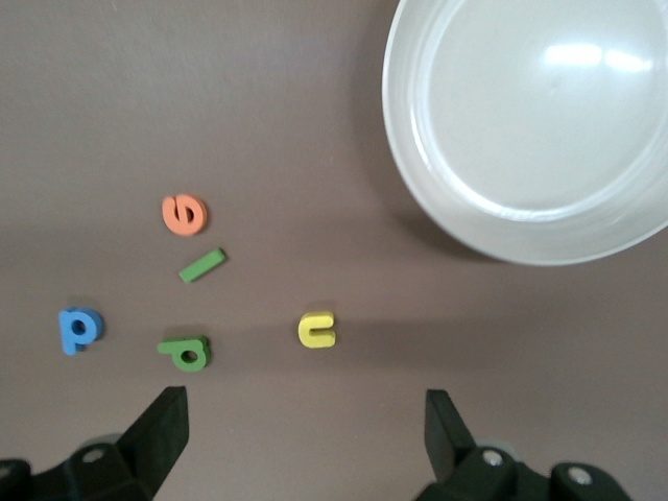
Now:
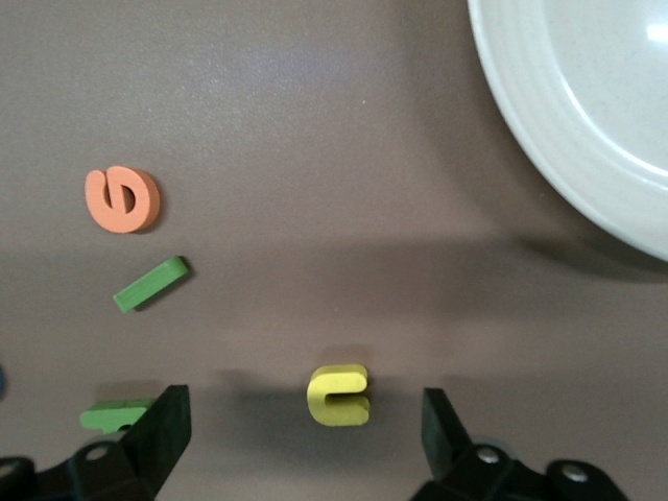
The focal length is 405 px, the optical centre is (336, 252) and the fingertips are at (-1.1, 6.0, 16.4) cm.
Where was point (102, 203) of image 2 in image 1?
[173, 217]
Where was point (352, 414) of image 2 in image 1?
[325, 340]
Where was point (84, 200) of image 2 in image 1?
[161, 215]
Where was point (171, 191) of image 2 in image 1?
[215, 209]
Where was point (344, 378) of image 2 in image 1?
[320, 319]
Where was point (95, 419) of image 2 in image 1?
[167, 347]
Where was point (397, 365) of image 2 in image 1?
[351, 311]
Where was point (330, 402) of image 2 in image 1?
[312, 334]
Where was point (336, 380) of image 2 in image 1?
[315, 321]
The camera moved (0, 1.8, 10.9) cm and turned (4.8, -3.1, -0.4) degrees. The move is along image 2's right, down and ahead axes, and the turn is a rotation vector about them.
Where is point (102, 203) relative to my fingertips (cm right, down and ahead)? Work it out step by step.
Match in image 1: (173, 217)
Lens distortion: small
Without the rotation = (173, 217) rotated by (-4.8, 3.1, 0.4) degrees = (199, 250)
Disparity in x = 199 − 102 = 97 px
Pixels from centre = 199 − 336 = -137 px
Depth = (focal length × move right − pixels from centre × move ahead) ÷ disparity = (405 × 0 − (-137) × 10.9) ÷ 97 = (0 − (-1493.3)) ÷ 97 = 1493.3 ÷ 97 = 15.4 cm
Right of the camera = (x − centre x) × depth ÷ focal length = (102 − 336) × 15.4 ÷ 405 = -8.9 cm
Down from the camera = (y − centre y) × depth ÷ focal length = (203 − 252) × 15.4 ÷ 405 = -1.9 cm
From the fingertips = (right, down, depth) − fingertips = (-8.9, -1.9, 15.4) − (-1.1, 6.0, 16.4) = (-7.8, -7.9, -1.0) cm
Between the fingers? no
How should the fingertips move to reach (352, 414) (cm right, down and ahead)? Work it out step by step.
Match in image 1: (325, 340)
Lens distortion: small
Without the rotation = (325, 340) rotated by (-4.8, 3.1, 0.4) degrees = (346, 376)
Disparity in y = 376 − 414 = -38 px
Pixels from centre = 376 − 252 = 124 px
Depth = (focal length × move down − pixels from centre × move ahead) ÷ disparity = (405 × 1.8 − 124 × 10.9) ÷ (-38) = (729 − 1351.6) ÷ (-38) = -622.6 ÷ (-38) = 16.4 cm
Right of the camera = (x − centre x) × depth ÷ focal length = (352 − 336) × 16.4 ÷ 405 = 0.6 cm
Down from the camera = (y − centre y) × depth ÷ focal length = (414 − 252) × 16.4 ÷ 405 = 6.6 cm
From the fingertips = (right, down, depth) − fingertips = (0.6, 6.6, 16.4) − (-1.1, 6.0, 16.4) = (1.7, 0.6, 0.0) cm
Between the fingers? yes
